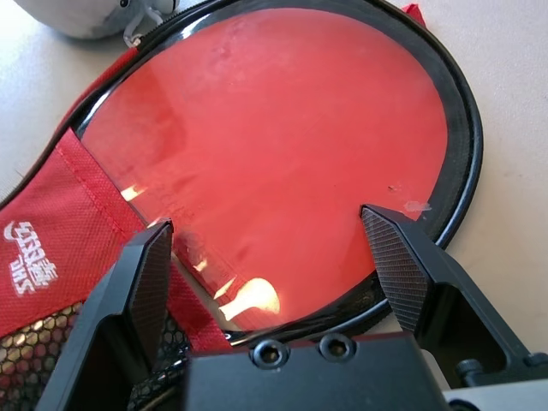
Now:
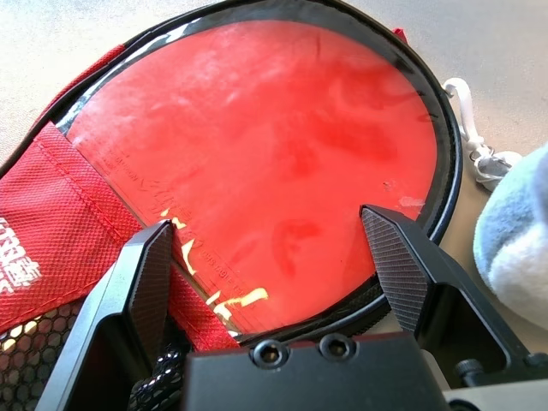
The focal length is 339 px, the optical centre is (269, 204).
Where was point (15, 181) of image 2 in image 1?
[39, 188]
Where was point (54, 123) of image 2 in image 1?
[73, 130]
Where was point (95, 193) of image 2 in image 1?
[106, 198]
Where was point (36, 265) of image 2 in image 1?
[53, 266]
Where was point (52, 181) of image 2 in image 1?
[70, 188]
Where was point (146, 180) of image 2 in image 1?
[151, 184]
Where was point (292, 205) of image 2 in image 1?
[290, 207]
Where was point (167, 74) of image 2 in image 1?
[173, 79]
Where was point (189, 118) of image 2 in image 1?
[193, 122]
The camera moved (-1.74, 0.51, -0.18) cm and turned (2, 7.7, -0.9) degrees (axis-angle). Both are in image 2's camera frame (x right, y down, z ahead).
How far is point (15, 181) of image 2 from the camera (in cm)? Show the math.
Match in image 1: (39, 188)
Lens distortion: small
With the camera's turn undone = (39, 188) rotated by (-2, -7.7, 0.9) degrees = (-34, 194)
Shift in x = -34 - 15 = -49 px
Pixels from centre = -34 - 269 = -303 px
Depth = (focal length * move right - pixels from centre * move ahead) / shift = (339 * (-1.74) - (-303) * (-0.18)) / (-49) = (-589.86 - 54.54) / (-49) = -644.4 / (-49) = 13.2 cm
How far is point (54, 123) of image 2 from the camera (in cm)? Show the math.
Match in image 1: (73, 130)
Lens distortion: small
With the camera's turn undone = (73, 130) rotated by (-2, -7.7, 0.9) degrees = (10, 132)
Shift in x = 10 - 54 = -44 px
Pixels from centre = 10 - 269 = -259 px
Depth = (focal length * move right - pixels from centre * move ahead) / shift = (339 * (-1.74) - (-259) * (-0.18)) / (-44) = (-589.86 - 46.62) / (-44) = -636.48 / (-44) = 14.5 cm
